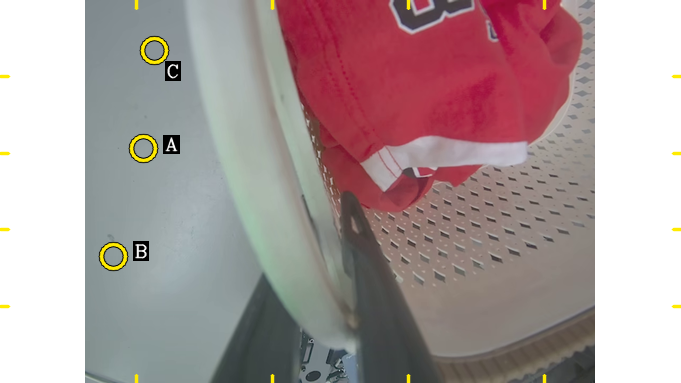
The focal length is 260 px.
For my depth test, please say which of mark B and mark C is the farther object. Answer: mark B
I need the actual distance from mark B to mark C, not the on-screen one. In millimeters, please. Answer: 351 mm
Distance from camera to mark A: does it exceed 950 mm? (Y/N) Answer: N
